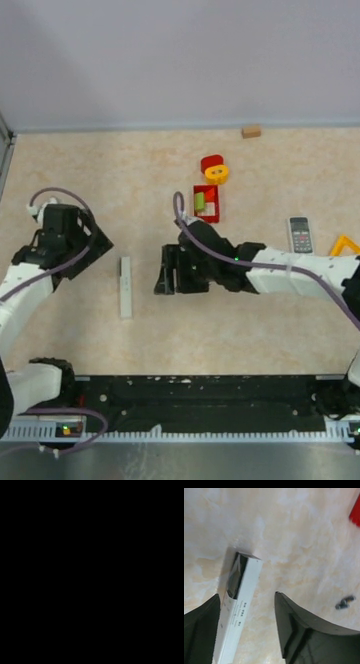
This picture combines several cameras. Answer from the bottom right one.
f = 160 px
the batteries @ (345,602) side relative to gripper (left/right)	right
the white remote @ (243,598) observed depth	7.4 in
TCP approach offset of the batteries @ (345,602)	4.1 in
